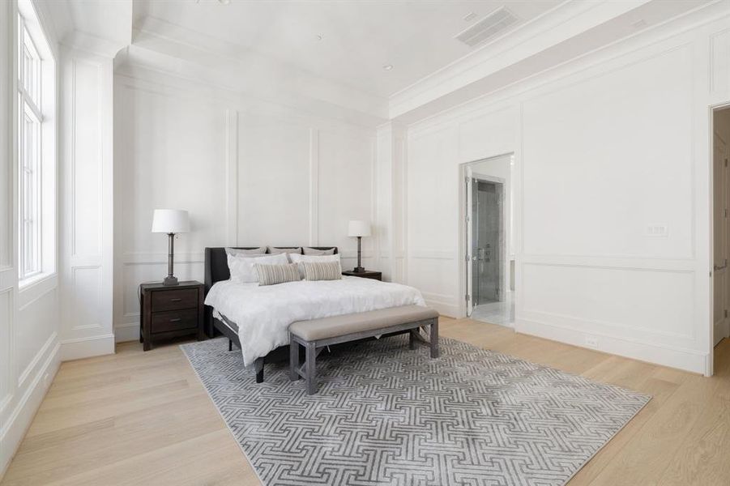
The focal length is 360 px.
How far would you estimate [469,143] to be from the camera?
17.0 ft

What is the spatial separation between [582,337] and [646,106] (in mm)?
2430

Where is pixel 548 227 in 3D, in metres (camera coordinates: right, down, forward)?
(2.19, -0.19, 4.26)

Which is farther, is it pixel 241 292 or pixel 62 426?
pixel 241 292

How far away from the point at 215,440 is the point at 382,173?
15.7ft

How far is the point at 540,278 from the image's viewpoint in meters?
4.34

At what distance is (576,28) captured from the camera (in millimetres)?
3414

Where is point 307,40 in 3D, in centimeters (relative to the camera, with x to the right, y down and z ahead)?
(-65, -229, 404)

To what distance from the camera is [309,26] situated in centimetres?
377

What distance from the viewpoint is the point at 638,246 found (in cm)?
351

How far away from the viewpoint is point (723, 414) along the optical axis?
2.41 m

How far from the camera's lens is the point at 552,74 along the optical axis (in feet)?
13.6

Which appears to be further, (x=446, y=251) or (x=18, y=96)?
(x=446, y=251)

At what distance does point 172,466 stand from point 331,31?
4039mm

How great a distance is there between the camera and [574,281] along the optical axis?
4020 millimetres

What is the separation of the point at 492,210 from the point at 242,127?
3.82 metres

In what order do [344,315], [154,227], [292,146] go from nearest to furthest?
1. [344,315]
2. [154,227]
3. [292,146]

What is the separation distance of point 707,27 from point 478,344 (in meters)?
3.58

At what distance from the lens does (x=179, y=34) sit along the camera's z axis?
12.7ft

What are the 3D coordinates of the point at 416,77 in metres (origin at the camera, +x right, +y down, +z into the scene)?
(0.71, -2.29, 4.95)

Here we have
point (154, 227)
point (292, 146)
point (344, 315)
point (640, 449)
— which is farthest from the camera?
point (292, 146)

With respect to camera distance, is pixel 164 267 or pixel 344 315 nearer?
pixel 344 315

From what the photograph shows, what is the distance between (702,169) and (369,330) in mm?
3238
